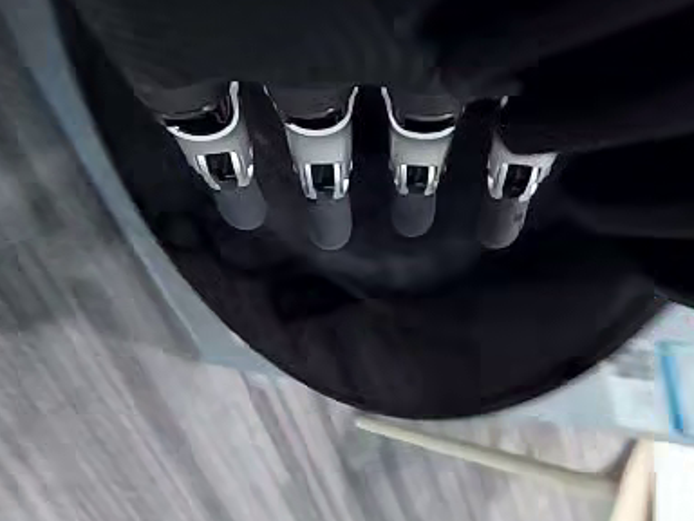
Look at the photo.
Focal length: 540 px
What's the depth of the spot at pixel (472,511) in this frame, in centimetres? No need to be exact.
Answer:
Depth: 103cm.
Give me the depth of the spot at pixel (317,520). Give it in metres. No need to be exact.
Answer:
Roughly 0.81m.
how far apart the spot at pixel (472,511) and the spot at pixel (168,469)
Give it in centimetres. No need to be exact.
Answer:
Somewhere around 63cm.
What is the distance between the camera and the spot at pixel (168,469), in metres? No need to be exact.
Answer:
About 0.67m from the camera.
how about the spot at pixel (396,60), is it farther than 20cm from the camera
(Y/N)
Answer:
N.
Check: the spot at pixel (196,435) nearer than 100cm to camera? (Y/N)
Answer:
Y.
